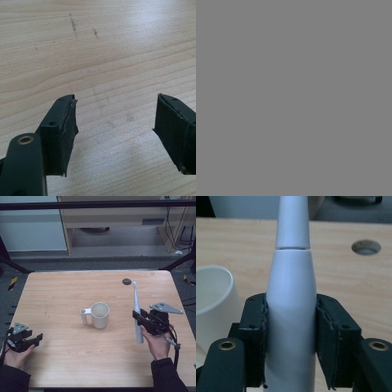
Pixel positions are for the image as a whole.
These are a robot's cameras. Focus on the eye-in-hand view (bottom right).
Kindly provide the distance between the toothbrush near [290, 308] and the cup near [201, 303].
1) 109 millimetres
2) 199 millimetres
Answer:
2) 199 millimetres
Camera-wise, the cup near [201, 303] or the spot at pixel [273, 373], which is closer?
1) the cup near [201, 303]
2) the spot at pixel [273, 373]
Answer:
2) the spot at pixel [273, 373]
I need the actual distance from the spot at pixel [267, 208] to the spot at pixel [367, 200], not the on-screen one.
1) 1470 millimetres
2) 877 millimetres
Answer:
2) 877 millimetres
Estimate depth: the spot at pixel [302, 298].
1) 92 millimetres
2) 129 millimetres
3) 65 millimetres
Answer:
1) 92 millimetres
Depth-wise, the spot at pixel [367, 200] or the toothbrush near [290, 308]: which comes first?
1) the toothbrush near [290, 308]
2) the spot at pixel [367, 200]
Answer:
1) the toothbrush near [290, 308]
I want to know how far the spot at pixel [267, 208] is from the camera.
1) 1406 millimetres
2) 664 millimetres
3) 2977 millimetres
Answer:
1) 1406 millimetres
what is distance of the spot at pixel [250, 382] to the camera
1) 36 millimetres
2) 77 millimetres
3) 166 millimetres
Answer:
2) 77 millimetres
How much distance separates the camera from the spot at pixel [200, 204]?
1) 411 millimetres
2) 952 millimetres
3) 625 millimetres
4) 1450 millimetres
Answer:
4) 1450 millimetres
